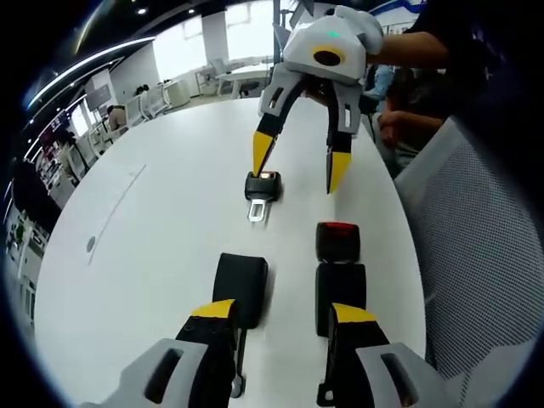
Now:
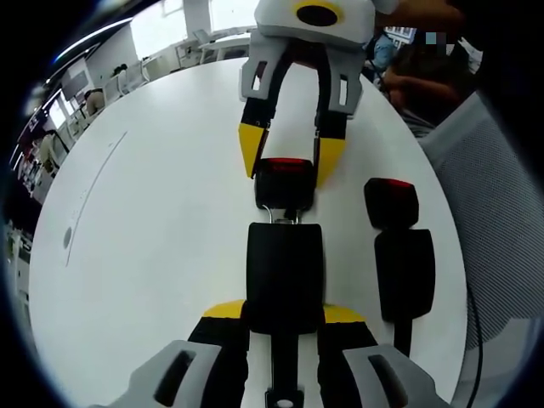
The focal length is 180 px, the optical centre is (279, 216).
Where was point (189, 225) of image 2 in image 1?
[189, 244]
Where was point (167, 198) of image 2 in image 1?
[177, 223]
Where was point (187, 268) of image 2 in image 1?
[183, 272]
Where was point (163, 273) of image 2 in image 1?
[167, 273]
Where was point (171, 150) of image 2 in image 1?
[183, 186]
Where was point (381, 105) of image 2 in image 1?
[366, 148]
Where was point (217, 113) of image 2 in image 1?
[221, 157]
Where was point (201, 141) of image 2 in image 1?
[205, 182]
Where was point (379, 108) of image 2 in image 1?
[363, 151]
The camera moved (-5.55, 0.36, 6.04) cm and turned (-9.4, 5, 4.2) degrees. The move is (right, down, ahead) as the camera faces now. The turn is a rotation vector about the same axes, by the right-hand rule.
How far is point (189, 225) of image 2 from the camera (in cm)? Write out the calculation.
Same point in image 1: (189, 244)
Lens distortion: too large to triangulate
Depth ≈ 15.5 cm
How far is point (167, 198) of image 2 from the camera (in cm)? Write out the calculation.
Same point in image 1: (177, 223)
Lens distortion: too large to triangulate
Depth ≈ 16.7 cm
